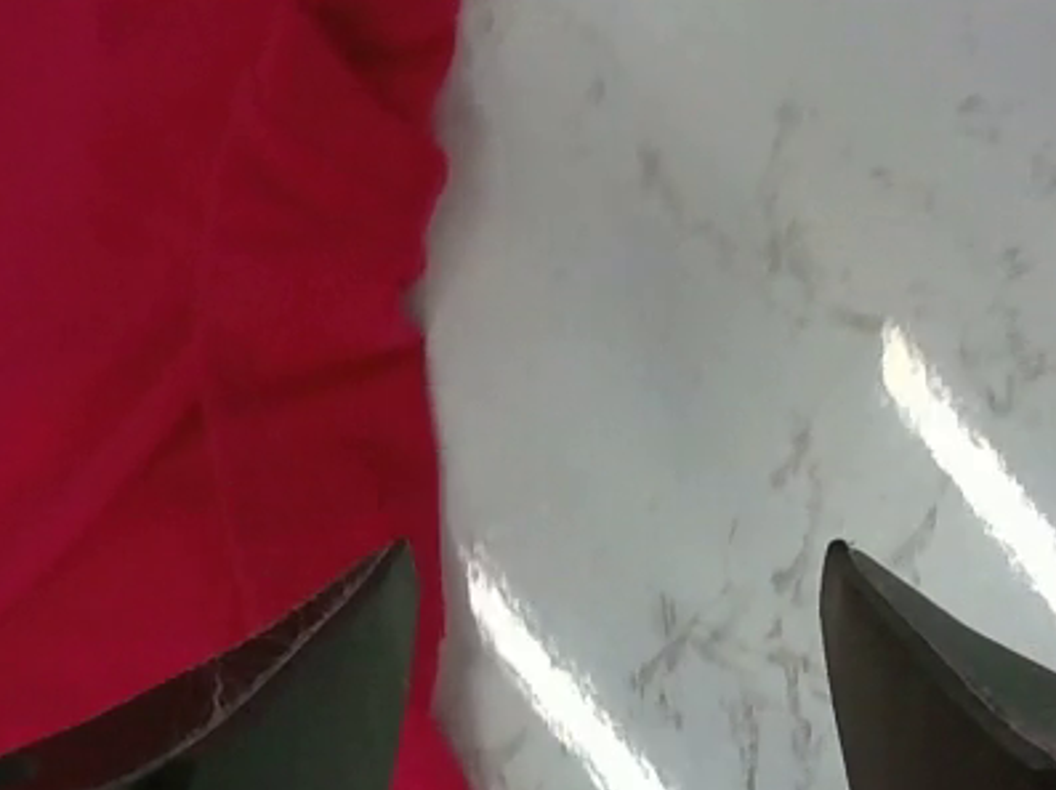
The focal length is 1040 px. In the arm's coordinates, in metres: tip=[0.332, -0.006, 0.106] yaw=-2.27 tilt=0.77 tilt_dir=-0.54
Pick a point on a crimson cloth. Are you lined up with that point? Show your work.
Crimson cloth: pixel (121, 41)
Where the gripper would land if lowered vertically: (678, 477)
Gap right in the picture: about -0.128 m
Gap up in the picture: about 0.101 m
Picture right, in the arm's axes = (cos(yaw), sin(yaw)) = (cos(-2.27), sin(-2.27)) = (-0.644, -0.765)
Picture up, in the arm's axes = (-sin(yaw), cos(yaw)) = (0.765, -0.644)
Move = gap right * picture right + gap up * picture up = -0.128 * (-0.644, -0.765) + 0.101 * (0.765, -0.644) = (0.160, 0.033) m
Target = tip + move = (0.332, -0.006) + (0.160, 0.033) = (0.492, 0.027) m
Distance to move = sqrt(0.160^2 + 0.033^2) = 0.163 m
Lined up (within 0.02 m)? 0.163 >= 0.02, so no
